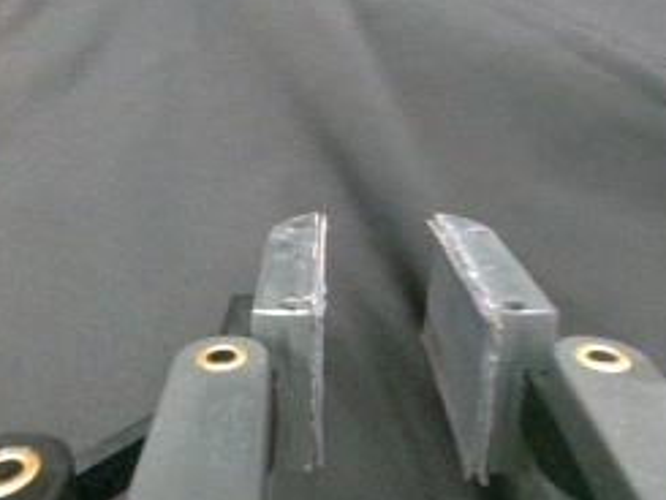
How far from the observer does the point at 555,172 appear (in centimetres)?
16.1

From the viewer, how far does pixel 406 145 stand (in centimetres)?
16.2

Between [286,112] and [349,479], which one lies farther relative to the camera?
[286,112]

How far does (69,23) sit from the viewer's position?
18.2 cm

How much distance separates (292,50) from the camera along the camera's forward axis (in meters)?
0.178

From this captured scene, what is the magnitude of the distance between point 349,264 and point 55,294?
71 millimetres

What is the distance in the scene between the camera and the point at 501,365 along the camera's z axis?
0.261 ft

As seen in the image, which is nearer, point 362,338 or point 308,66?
point 362,338

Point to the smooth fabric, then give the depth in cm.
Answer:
(566, 63), 17.9 cm

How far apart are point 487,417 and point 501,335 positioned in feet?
0.042

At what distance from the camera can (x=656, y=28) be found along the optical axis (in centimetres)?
18.7

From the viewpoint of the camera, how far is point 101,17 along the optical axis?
0.183 metres

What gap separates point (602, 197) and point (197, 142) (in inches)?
4.36

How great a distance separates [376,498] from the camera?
0.404 ft

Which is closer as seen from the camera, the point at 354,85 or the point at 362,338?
the point at 362,338

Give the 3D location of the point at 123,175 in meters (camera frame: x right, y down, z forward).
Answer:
(-0.056, -0.020, 0.157)

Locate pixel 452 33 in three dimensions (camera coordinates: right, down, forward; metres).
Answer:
(0.037, -0.068, 0.183)

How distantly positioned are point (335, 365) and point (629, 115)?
113 mm
